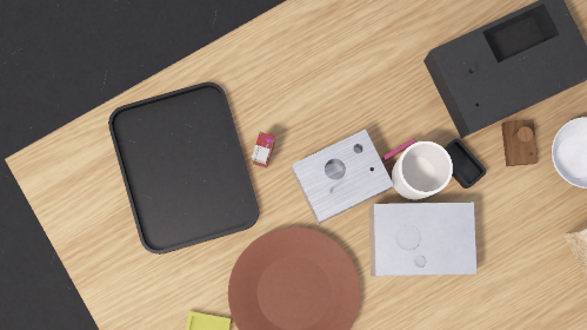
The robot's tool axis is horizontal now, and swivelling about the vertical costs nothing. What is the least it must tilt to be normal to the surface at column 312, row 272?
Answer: ~90°
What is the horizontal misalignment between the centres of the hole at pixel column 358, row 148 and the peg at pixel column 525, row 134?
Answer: ~24.5 centimeters
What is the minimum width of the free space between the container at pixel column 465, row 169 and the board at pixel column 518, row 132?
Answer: ~3.7 centimeters
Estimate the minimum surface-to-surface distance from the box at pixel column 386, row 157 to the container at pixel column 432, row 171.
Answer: ~0.5 centimeters
